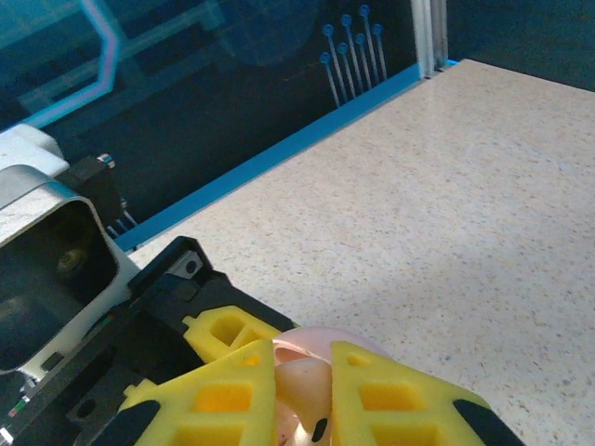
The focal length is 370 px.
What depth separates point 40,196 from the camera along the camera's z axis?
0.292 feet

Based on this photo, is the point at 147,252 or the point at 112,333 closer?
the point at 112,333

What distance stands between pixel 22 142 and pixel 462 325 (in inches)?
13.57

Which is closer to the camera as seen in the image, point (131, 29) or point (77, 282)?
point (77, 282)

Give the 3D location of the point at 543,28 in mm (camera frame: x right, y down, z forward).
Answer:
(345, -280, 508)

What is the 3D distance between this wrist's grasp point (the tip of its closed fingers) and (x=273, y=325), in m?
0.037

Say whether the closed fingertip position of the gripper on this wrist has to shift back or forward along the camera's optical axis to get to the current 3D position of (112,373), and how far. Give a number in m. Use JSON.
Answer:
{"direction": "forward", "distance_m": 0.025}

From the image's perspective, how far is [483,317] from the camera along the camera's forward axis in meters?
0.333

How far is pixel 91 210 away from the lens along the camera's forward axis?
9.7 centimetres

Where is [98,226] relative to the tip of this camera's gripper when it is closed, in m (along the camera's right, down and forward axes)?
(-0.058, -0.035, 0.009)

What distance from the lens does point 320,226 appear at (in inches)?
18.88

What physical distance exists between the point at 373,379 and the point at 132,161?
0.595m

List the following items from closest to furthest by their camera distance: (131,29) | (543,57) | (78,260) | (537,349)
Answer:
(78,260) → (537,349) → (131,29) → (543,57)

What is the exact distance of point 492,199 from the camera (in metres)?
0.421

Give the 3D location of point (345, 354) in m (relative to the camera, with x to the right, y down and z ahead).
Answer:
(0.011, 0.029, 0.082)

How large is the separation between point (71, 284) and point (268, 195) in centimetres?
46.1

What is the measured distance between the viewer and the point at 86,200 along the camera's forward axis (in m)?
0.094

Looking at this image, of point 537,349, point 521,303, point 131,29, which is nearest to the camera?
point 537,349

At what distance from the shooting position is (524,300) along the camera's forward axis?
33.1 centimetres

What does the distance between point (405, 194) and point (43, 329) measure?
43.0 centimetres

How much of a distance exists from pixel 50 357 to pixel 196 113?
51.7 cm

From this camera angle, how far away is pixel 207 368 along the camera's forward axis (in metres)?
0.075

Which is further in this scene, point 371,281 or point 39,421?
point 371,281

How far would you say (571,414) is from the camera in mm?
265

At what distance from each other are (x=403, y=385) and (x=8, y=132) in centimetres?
13.7

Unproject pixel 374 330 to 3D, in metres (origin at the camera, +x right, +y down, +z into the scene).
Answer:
(0.074, 0.102, 0.357)

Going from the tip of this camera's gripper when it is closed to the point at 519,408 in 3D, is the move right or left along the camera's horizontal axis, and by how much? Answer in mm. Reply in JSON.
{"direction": "right", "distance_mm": 168}
